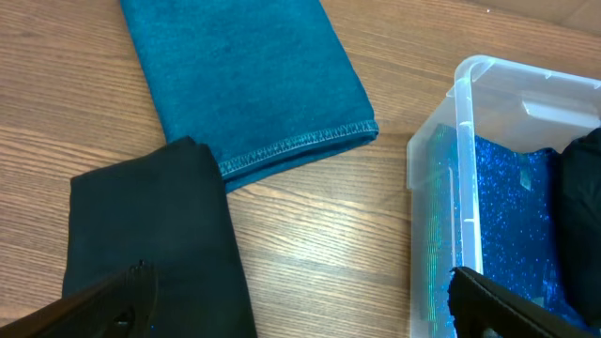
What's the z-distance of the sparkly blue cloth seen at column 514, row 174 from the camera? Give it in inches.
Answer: 12.7 in
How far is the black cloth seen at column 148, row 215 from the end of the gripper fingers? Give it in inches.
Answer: 8.3 in
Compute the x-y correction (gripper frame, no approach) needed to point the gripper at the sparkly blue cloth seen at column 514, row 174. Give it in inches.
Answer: 8.9 in right and 2.9 in down
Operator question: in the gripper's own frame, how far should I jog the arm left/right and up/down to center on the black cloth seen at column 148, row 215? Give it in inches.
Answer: 5.1 in left and 3.1 in down
